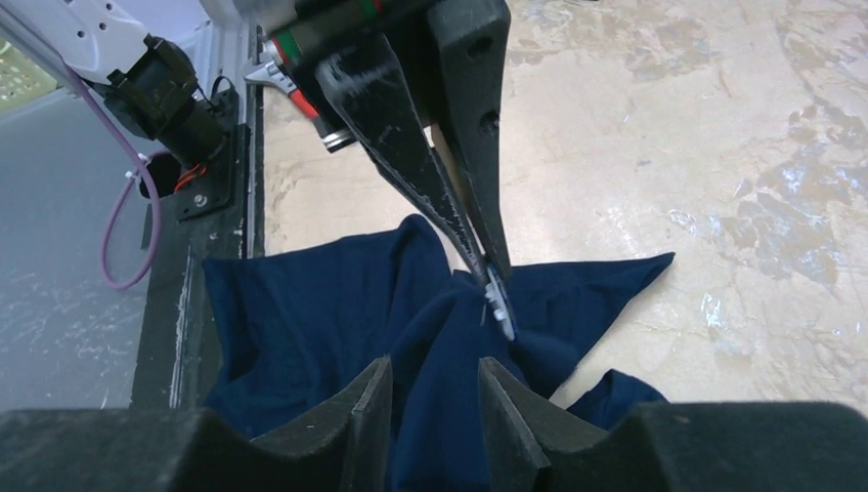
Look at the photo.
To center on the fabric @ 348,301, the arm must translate left.
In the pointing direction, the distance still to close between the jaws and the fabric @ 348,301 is 18.0 cm.
